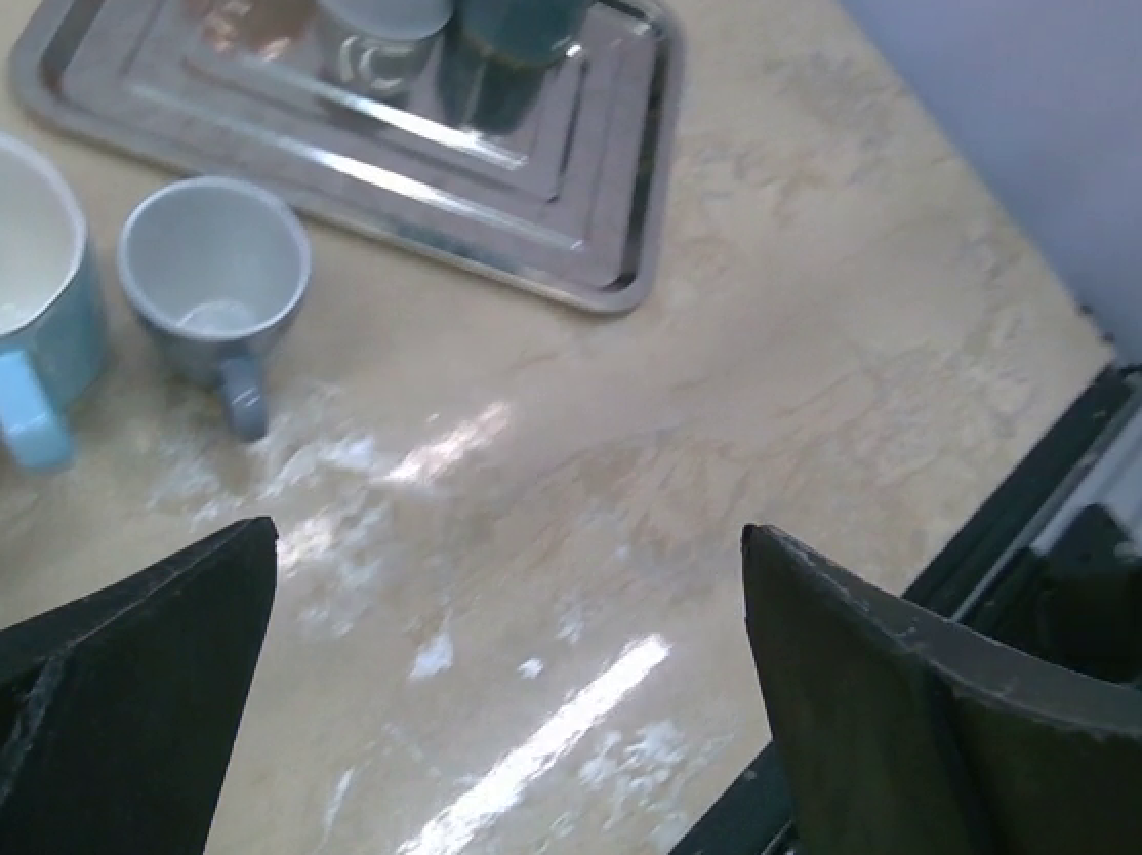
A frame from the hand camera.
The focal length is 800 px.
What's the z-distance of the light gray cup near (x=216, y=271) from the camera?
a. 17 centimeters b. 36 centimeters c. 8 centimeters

b.

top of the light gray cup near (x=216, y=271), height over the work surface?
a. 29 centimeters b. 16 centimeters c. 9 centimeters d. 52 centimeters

c.

